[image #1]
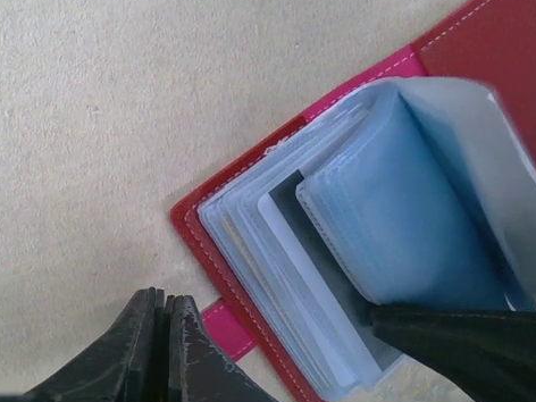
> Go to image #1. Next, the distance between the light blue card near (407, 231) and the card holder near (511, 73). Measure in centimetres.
around 9.1 cm
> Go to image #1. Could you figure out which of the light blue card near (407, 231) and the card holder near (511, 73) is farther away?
the card holder
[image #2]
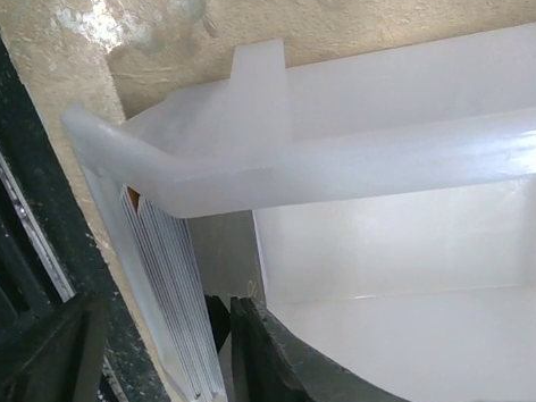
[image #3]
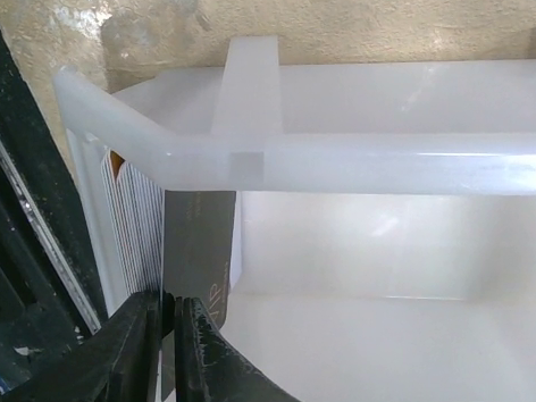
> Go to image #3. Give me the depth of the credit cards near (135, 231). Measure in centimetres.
around 12.7 cm
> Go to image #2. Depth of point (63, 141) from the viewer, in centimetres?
around 16.8 cm
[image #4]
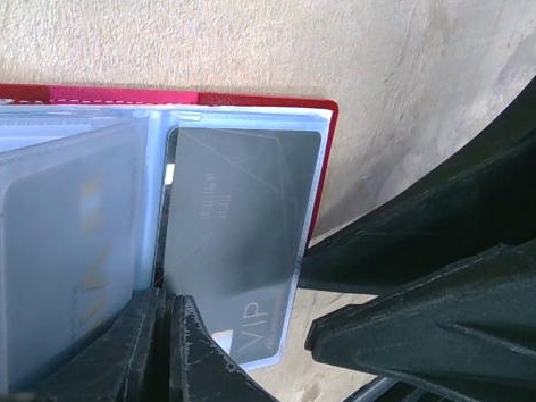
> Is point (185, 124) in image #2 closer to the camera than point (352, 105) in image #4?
yes
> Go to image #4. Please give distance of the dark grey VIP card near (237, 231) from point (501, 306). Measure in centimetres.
around 7.5 cm
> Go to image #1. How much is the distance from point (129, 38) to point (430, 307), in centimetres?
around 12.6 cm
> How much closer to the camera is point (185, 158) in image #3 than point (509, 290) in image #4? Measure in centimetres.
4.2 cm
